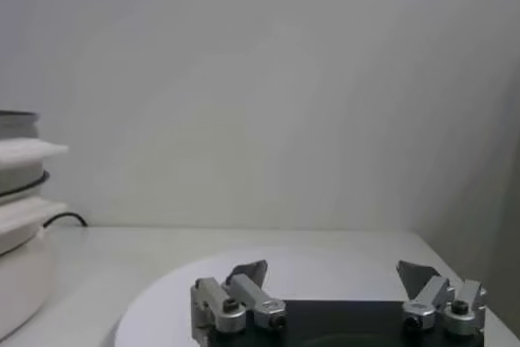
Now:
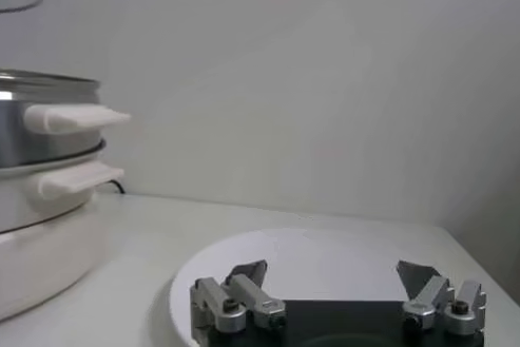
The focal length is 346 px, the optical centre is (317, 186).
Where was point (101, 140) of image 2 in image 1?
[44, 174]
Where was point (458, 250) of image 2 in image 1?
[429, 255]
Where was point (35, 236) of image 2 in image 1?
out of view
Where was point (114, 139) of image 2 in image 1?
[66, 171]
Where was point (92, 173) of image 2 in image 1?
[24, 211]
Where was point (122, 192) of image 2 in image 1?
[84, 225]
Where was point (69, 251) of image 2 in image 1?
[7, 295]
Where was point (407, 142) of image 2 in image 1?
[371, 151]
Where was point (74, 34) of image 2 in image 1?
[20, 66]
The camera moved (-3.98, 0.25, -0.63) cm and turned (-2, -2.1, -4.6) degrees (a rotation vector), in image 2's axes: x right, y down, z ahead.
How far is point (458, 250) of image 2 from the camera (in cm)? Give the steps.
Same point in image 1: (429, 255)
Lens distortion: small
With the camera's turn undone = (429, 255) rotated by (2, 2.1, 4.6) degrees = (437, 253)
Disparity in x = 437 - 458 = -21 px
Pixels from centre = 437 - 317 = 120 px
Depth = (focal length * move right - pixels from centre * move ahead) / disparity = (346 * (-3.98) - 120 * (-0.63)) / (-21) = (-1377.08 - (-75.6)) / (-21) = -1301.48 / (-21) = 62.0 cm
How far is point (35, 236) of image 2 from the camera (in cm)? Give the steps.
Same point in image 1: out of view, so can't triangulate
Depth by eye ≈ 31.8 cm
